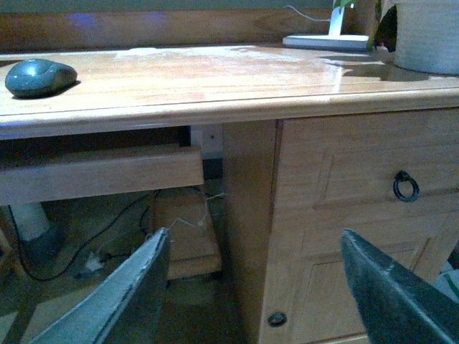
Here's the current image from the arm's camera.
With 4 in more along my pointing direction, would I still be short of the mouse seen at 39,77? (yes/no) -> yes
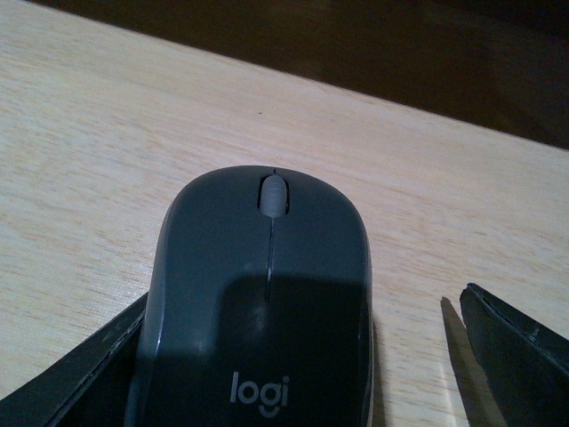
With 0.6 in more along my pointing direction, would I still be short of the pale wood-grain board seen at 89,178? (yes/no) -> yes
